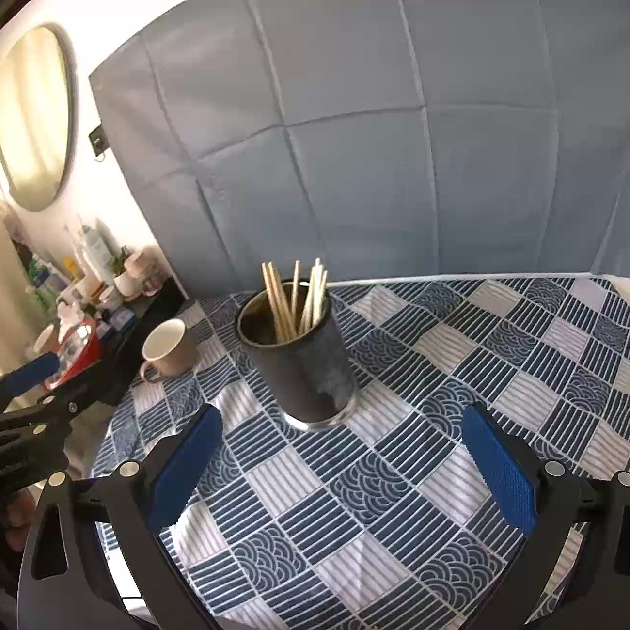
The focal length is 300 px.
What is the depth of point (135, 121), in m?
0.366
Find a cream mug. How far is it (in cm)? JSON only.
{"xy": [178, 357], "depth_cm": 46.8}
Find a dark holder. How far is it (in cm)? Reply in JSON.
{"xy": [307, 372], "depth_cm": 30.2}
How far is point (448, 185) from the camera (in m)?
0.403
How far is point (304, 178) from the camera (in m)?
0.435
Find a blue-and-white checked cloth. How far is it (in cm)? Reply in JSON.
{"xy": [372, 521], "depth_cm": 27.5}
